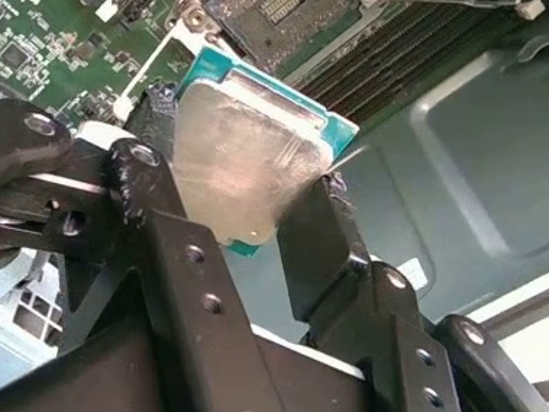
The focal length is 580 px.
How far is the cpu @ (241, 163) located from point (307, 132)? 1.8cm
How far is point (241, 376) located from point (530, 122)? 23.7cm
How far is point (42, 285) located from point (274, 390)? 29.7cm
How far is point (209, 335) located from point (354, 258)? 6.0cm
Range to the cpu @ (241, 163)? 14.7cm
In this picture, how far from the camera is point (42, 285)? 33.3cm
